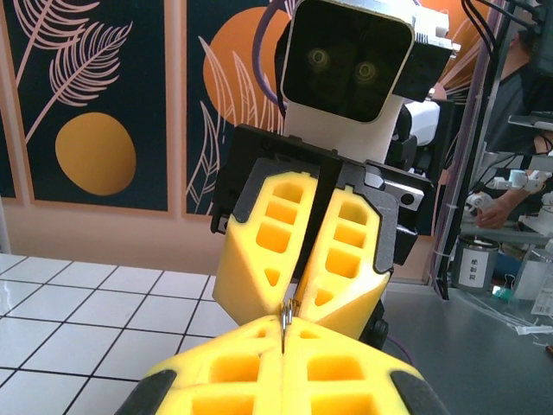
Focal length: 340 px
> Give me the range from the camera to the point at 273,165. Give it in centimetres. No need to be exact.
Estimated at 14 centimetres.
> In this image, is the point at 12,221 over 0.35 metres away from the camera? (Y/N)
Y
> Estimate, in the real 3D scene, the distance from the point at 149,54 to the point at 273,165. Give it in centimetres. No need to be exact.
Approximately 65 centimetres.
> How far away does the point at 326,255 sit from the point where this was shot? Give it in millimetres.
113 millimetres, roughly.
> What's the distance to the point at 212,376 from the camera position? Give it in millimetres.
Approximately 71 millimetres.
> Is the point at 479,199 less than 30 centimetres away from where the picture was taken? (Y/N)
N
